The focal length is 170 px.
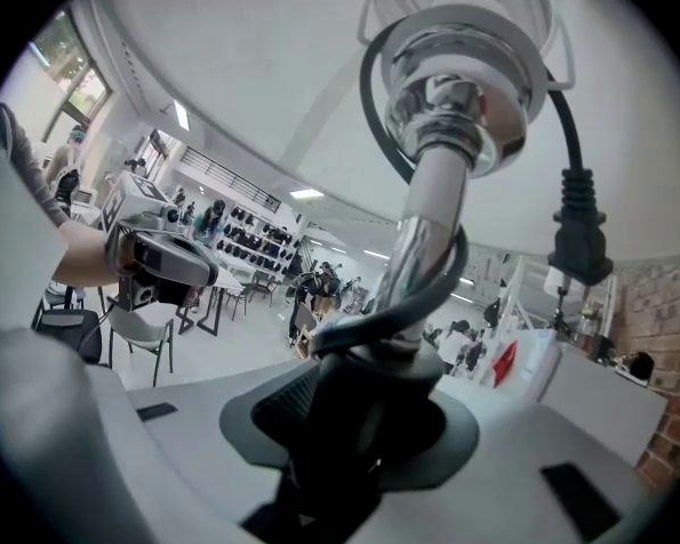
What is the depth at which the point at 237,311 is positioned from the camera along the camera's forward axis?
115.38 inches

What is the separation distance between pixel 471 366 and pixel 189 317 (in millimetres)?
3361

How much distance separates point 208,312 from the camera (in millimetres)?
2246

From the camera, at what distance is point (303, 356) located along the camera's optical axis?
1.853m

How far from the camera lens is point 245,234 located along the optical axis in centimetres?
400.2

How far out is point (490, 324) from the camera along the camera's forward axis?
1.140 metres

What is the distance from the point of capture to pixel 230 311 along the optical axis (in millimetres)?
2793

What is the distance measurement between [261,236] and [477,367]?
4.812 m

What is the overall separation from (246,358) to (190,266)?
2.344 m

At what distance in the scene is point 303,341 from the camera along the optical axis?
76.28 inches

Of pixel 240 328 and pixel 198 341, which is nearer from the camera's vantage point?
pixel 198 341

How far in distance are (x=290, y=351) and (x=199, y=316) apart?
59.20 inches

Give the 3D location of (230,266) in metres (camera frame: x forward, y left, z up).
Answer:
(3.008, 2.076, 0.107)

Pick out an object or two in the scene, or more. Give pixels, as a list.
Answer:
- plug (581, 230)
- black cord (381, 317)

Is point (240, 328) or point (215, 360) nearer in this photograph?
point (215, 360)

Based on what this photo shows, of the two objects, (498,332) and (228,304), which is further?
(228,304)

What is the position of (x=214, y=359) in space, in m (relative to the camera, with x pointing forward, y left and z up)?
(1.618, 1.445, -0.980)

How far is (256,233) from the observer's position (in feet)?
13.726
